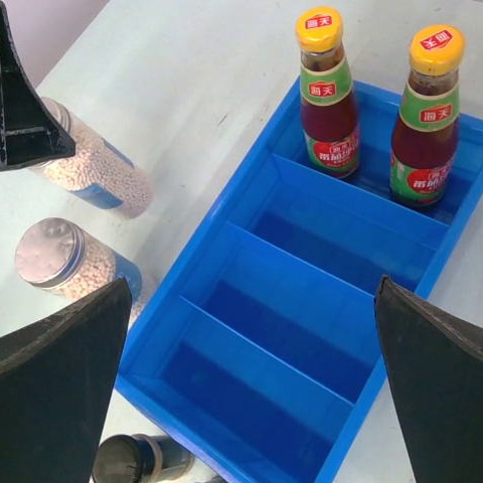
To grasp the red sauce bottle at pixel (330, 105), the jaws have to slide right.
Counting only the direction the gripper points, the grey-lidded jar at pixel (99, 175) is ahead of the jaw tips by 0.207 m.
To reach the grey-lidded jar at pixel (99, 175), the hand has to go left.
Ignoring sideways offset, the blue tray at pixel (253, 369) is ahead of the fingertips along the tool axis by 0.083 m.
To be level with the red sauce bottle at pixel (330, 105), the gripper must still advance 0.224 m.
